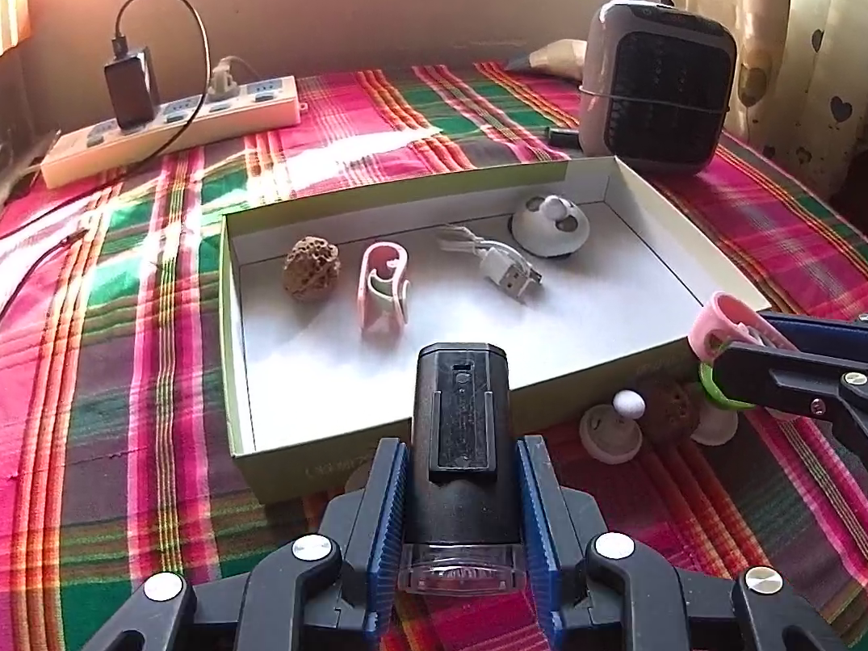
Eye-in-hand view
What's the distance to the knobbly brown walnut at [312, 268] from the camera position? Roughly is fine. Answer: About 22 centimeters.
What's the distance to the pink plastic clip at [383, 287] from the camera position? Roughly is fine. Answer: About 23 centimeters.
What's the distance to the plaid woven cloth at [55, 422] from the camera position? Roughly is fine. Answer: About 18 centimeters.
What's the distance to the round white dome-shaped gadget at [551, 224] from the camera position? Roughly is fine. Answer: About 27 centimeters.
How wide should I open the fingers to get around the knobbly brown walnut at [312, 268]? Roughly is fine. Answer: About 3 centimeters.
2.9 centimeters wide hole, the round white dome-shaped gadget at [551, 224] pass or not
(yes/no) Answer: No.
